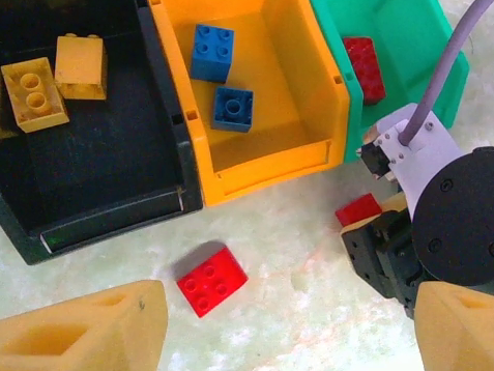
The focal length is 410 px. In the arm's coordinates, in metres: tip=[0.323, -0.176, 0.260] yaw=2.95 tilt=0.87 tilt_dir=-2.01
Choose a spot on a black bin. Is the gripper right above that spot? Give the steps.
Black bin: at (65, 187)
Spot straight below the gripper: (209, 279)
Error right in the picture ≈ -0.110 m
Error up in the picture ≈ 0.065 m
Picture right, in the arm's axes = (cos(yaw), sin(yaw)) = (cos(2.95), sin(2.95)) = (-0.982, 0.190)
Picture up, in the arm's axes = (-sin(yaw), cos(yaw)) = (-0.190, -0.982)
Move = error right · picture right + error up · picture up = -0.110 · (-0.982, 0.190) + 0.065 · (-0.190, -0.982) = (0.096, -0.085) m
New position = tip + move = (0.323, -0.176) + (0.096, -0.085) = (0.419, -0.261) m
Length of the move = √(0.096² + (-0.085)²) = 0.128 m
Lined up (within 0.02 m)? 0.128 ≥ 0.02, so no
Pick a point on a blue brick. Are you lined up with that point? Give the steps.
Blue brick: at (213, 41)
Spot straight below the gripper: (209, 279)
Error right in the picture ≈ -0.011 m
Error up in the picture ≈ 0.183 m
Picture right, in the arm's axes = (cos(yaw), sin(yaw)) = (cos(2.95), sin(2.95)) = (-0.982, 0.190)
Picture up, in the arm's axes = (-sin(yaw), cos(yaw)) = (-0.190, -0.982)
Move = error right · picture right + error up · picture up = -0.011 · (-0.982, 0.190) + 0.183 · (-0.190, -0.982) = (-0.024, -0.182) m
New position = tip + move = (0.323, -0.176) + (-0.024, -0.182) = (0.299, -0.358) m
Length of the move = √((-0.024)² + (-0.182)²) = 0.184 m
Lined up (within 0.02 m)? 0.184 ≥ 0.02, so no
